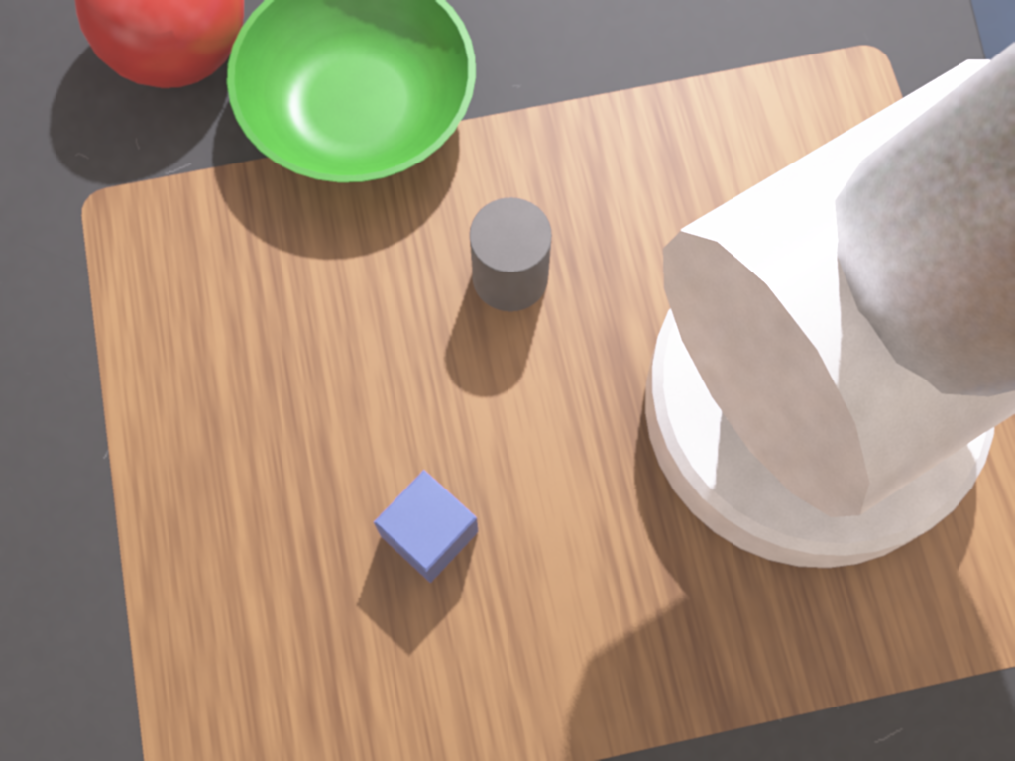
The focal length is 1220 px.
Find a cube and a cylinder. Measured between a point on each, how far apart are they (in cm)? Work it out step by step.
Cube: at (426, 525), depth ~ 47.4 cm
Cylinder: at (510, 254), depth ~ 49.5 cm
Offset across the image ~ 11.3 cm
Depth offset = 49.5 - 47.4 = 2.1 cm
Straight-line distance = sqrt(offset across the image**2 + depth offset**2) = sqrt(11.3**2 + 2.1**2) = 11.5 cm
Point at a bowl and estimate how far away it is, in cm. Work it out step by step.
Position in the image: (351, 83)
Edge pixels: (229, 91), (472, 91)
Apparent size = 472 - 229 = 243 px
Physical size ~ 10.7 cm
Depth = focal length * physical size / apparent size = 1220 * 10.7 / 243 = 53.7 cm
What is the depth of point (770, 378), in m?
0.375
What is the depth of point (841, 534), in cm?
46.6
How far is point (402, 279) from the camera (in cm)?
53.8
